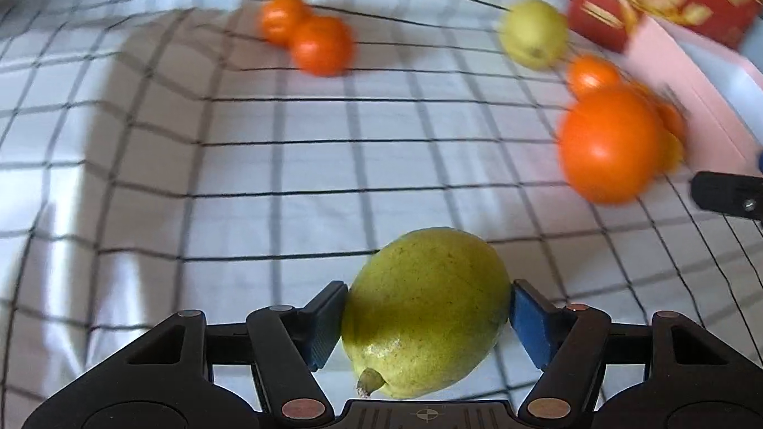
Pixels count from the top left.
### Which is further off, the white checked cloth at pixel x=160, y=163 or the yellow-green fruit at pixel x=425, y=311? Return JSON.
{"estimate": "white checked cloth"}

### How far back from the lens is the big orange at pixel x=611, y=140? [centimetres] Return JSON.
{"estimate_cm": 21}

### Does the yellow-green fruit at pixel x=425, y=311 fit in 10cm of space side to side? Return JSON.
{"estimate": true}

